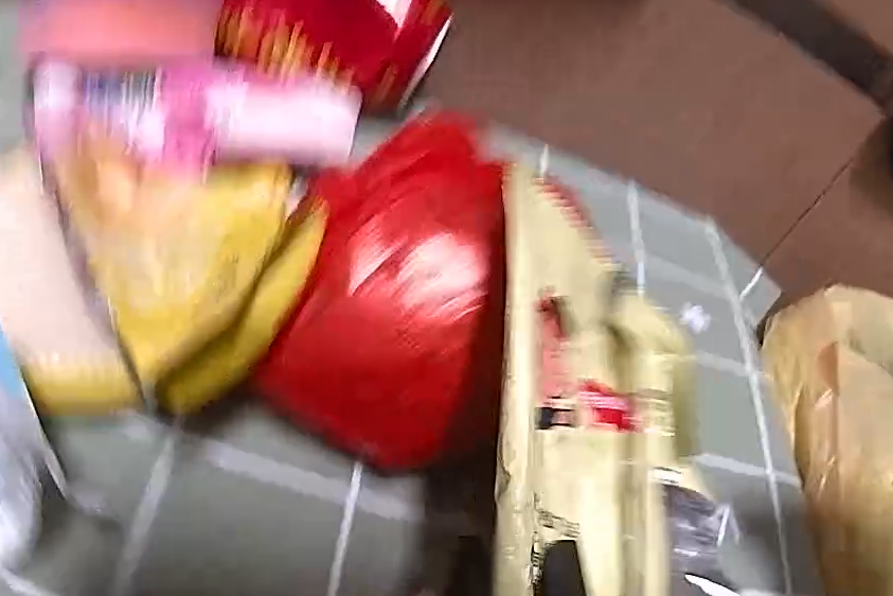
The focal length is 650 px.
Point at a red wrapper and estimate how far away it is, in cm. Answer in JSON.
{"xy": [393, 329], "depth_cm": 13.5}
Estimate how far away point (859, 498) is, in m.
0.218
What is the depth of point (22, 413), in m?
0.100
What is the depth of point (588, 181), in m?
0.305
